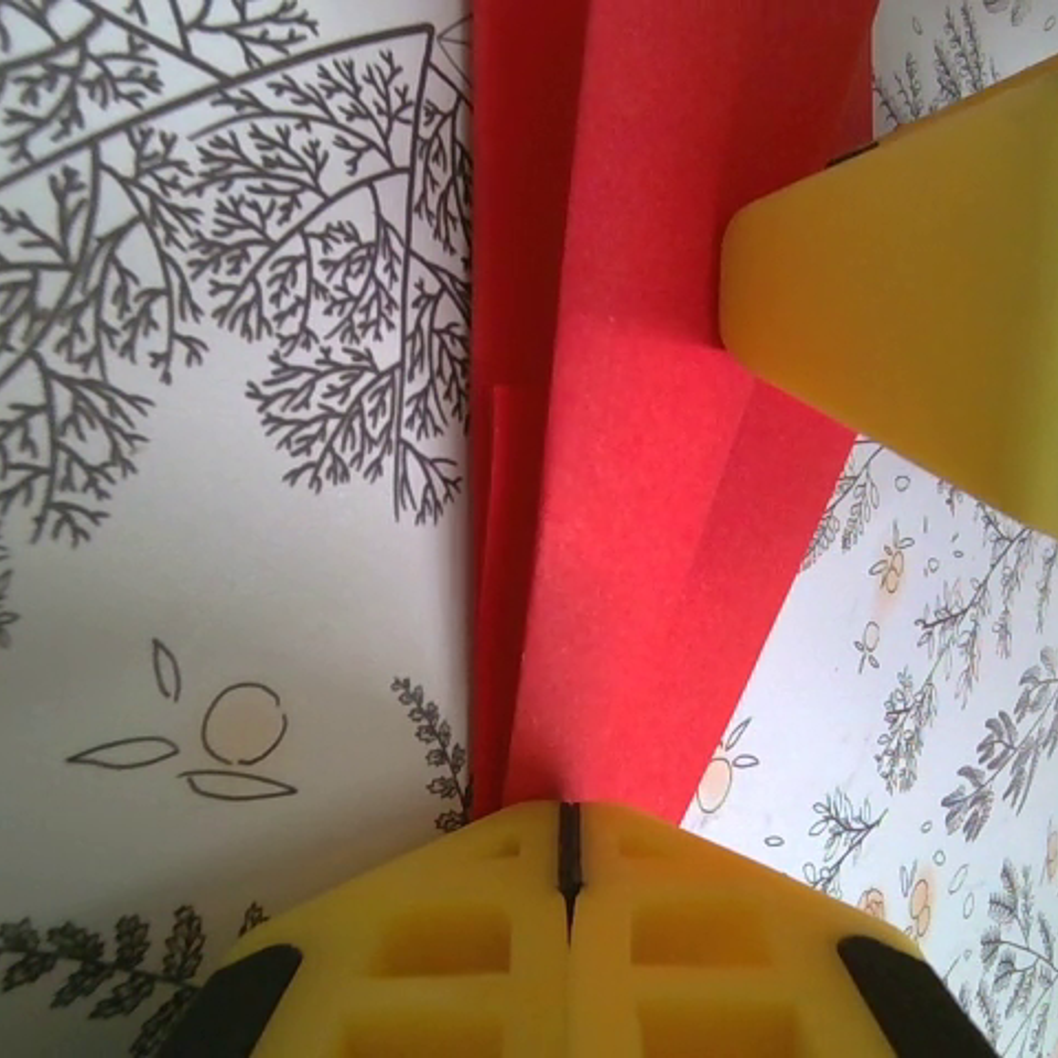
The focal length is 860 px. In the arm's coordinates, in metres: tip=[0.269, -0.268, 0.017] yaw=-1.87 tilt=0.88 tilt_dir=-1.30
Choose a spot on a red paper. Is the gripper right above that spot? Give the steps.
Red paper: pixel (688, 474)
Going straight down, the gripper lands at: (532, 831)
Offset right in the picture ≈ 0.015 m
Offset up in the picture ≈ 0.040 m
Picture right, in the arm's axes = (cos(yaw), sin(yaw)) = (cos(-1.87), sin(-1.87)) = (-0.295, -0.956)
Picture up, in the arm's axes = (-sin(yaw), cos(yaw)) = (0.956, -0.295)
Move = offset right × picture right + offset up × picture up = 0.015 × (-0.295, -0.956) + 0.040 × (0.956, -0.295) = (0.034, -0.026) m
Target = tip + move = (0.269, -0.268) + (0.034, -0.026) = (0.303, -0.294) m
Length of the move = √(0.034² + (-0.026)²) = 0.043 m
Lined up (within 0.02 m)? 0.043 ≥ 0.02, so no
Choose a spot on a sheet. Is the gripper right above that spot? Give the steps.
Sheet: pixel (977, 726)
Going straight down, the gripper lands at: (532, 831)
Offset right in the picture ≈ 0.144 m
Offset up in the picture ≈ -0.016 m, after correcting for the viewing angle (in raw pixels, the point is above the landing spot)
Picture right, in the arm's axes = (cos(yaw), sin(yaw)) = (cos(-1.87), sin(-1.87)) = (-0.295, -0.956)
Picture up, in the arm's axes = (-sin(yaw), cos(yaw)) = (0.956, -0.295)
Move = offset right × picture right + offset up × picture up = 0.144 × (-0.295, -0.956) + (-0.016) × (0.956, -0.295) = (-0.058, -0.133) m
Target = tip + move = (0.269, -0.268) + (-0.058, -0.133) = (0.211, -0.401) m
Length of the move = √((-0.058)² + (-0.133)²) = 0.145 m
Lined up (within 0.02 m)? 0.145 ≥ 0.02, so no
